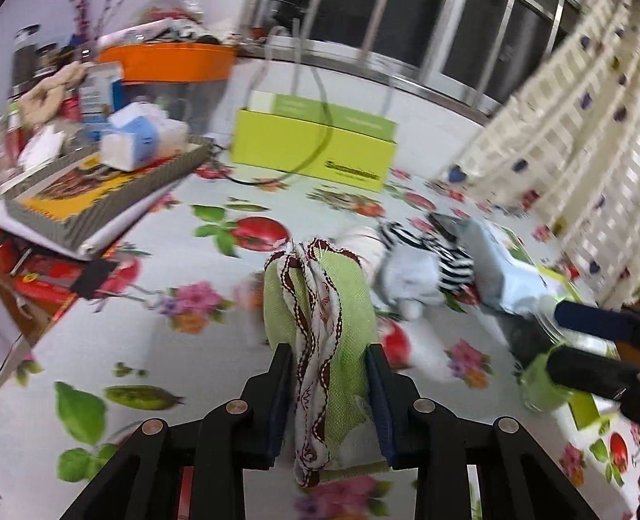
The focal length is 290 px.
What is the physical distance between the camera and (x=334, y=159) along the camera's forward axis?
45.7 centimetres

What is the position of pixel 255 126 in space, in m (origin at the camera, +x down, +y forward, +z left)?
(-0.219, 0.420, 0.104)

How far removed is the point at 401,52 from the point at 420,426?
790 mm

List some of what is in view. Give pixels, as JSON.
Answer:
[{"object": "barred window", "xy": [444, 39]}]

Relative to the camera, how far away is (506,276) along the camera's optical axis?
0.866 feet

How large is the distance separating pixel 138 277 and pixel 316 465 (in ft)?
0.712

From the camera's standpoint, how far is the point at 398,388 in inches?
3.28

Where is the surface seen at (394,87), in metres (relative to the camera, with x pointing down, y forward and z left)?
(-0.389, 0.536, -0.163)

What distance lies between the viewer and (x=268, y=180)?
0.423 m

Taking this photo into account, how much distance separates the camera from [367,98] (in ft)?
1.828

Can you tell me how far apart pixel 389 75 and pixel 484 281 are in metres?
0.499

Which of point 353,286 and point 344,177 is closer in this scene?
point 353,286

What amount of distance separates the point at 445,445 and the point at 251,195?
0.362 m

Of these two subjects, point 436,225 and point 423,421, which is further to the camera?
point 436,225

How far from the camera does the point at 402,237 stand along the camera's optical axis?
0.327 m

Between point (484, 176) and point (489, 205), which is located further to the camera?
point (489, 205)

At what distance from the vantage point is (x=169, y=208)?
303 mm

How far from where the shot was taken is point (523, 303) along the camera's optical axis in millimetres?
264
